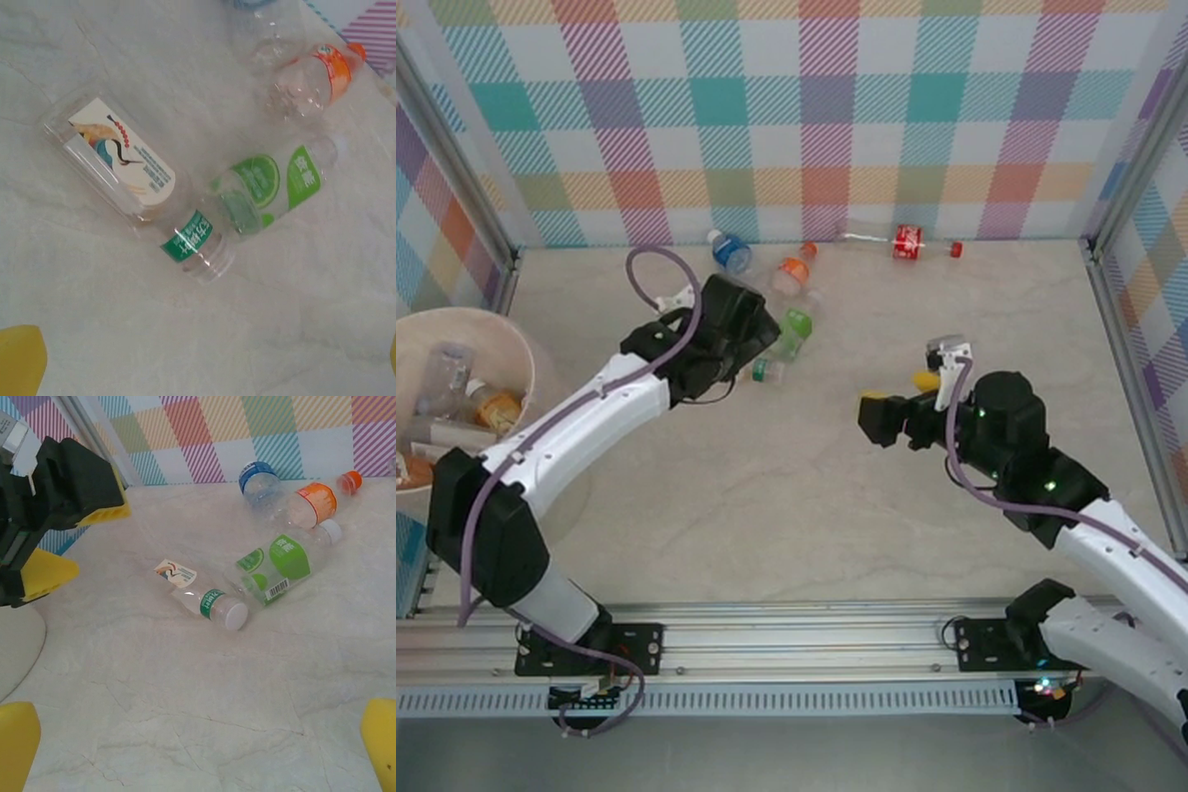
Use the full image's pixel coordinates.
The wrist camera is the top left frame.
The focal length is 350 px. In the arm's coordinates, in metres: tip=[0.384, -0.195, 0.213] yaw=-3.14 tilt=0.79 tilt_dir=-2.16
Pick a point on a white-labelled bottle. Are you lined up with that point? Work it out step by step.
White-labelled bottle: at (118, 158)
Where the gripper would land if lowered vertically: (90, 301)
Gap right in the image: about 0.001 m
Gap up in the image: about 0.092 m
Image right, in the arm's axes = (cos(yaw), sin(yaw)) = (cos(-3.14), sin(-3.14)) = (-1.000, -0.002)
Image up, in the arm's axes = (-sin(yaw), cos(yaw)) = (0.002, -1.000)
Move = gap right * image right + gap up * image up = 0.001 * (-1.000, -0.002) + 0.092 * (0.002, -1.000) = (-0.001, -0.092) m
Goal = tip + move = (0.384, -0.195) + (-0.001, -0.092) = (0.383, -0.287) m
Distance to move = sqrt((-0.001)^2 + (-0.092)^2) = 0.092 m
Lined up (within 0.02 m)? 0.092 >= 0.02, so no
